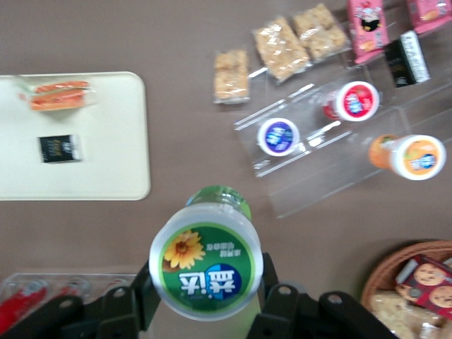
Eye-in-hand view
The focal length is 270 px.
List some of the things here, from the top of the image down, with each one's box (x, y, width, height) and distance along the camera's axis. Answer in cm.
- pink snack package: [348, 0, 41, 64]; 45.4 cm
- small black package: [384, 31, 46, 57]; 39.2 cm
- clear plastic tray: [236, 56, 216, 162]; 55.6 cm
- white tray: [0, 72, 150, 128]; 57.3 cm
- small black package: [39, 135, 42, 28]; 55.6 cm
- brown wicker basket: [361, 241, 91, 70]; 55.1 cm
- clear plastic tray: [0, 273, 136, 31]; 61.4 cm

